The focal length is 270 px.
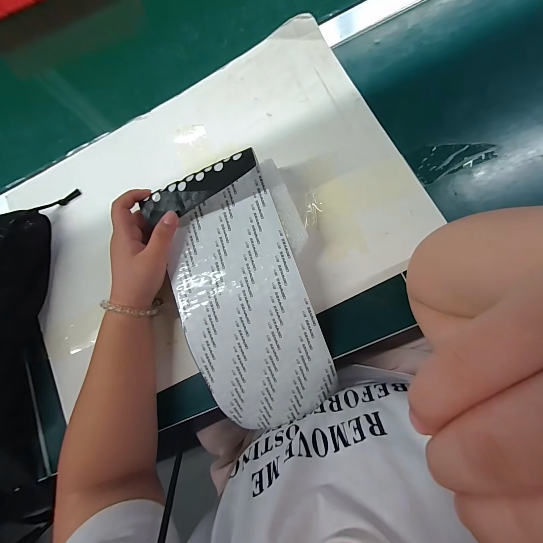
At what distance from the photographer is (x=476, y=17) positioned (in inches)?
12.86

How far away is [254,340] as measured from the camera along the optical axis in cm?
28.4

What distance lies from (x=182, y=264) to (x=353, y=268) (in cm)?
18.7

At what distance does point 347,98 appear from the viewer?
0.332 meters

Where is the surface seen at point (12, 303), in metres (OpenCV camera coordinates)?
(-0.325, 0.040, 0.337)

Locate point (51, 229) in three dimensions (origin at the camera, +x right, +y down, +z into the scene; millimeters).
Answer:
(-301, -56, 365)

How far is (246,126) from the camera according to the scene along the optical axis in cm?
34.6

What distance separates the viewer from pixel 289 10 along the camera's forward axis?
362mm

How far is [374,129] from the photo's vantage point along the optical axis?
32.4 cm

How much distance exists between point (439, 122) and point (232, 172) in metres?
0.249

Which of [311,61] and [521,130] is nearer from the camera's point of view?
[521,130]

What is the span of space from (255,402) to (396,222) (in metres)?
0.257

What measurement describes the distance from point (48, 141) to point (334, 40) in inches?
37.71

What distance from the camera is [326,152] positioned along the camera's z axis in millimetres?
330

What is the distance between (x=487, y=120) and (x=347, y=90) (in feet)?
0.522

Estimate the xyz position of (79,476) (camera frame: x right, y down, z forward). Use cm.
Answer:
(-17.8, 19.0, 25.3)

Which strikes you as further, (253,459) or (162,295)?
(162,295)

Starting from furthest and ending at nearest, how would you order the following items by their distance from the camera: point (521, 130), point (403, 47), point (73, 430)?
point (403, 47) > point (521, 130) > point (73, 430)

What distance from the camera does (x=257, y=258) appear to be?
0.281 meters

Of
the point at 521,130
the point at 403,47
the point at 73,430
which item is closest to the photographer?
the point at 73,430

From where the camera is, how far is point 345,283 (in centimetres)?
30.2

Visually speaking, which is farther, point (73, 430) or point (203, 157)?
point (203, 157)
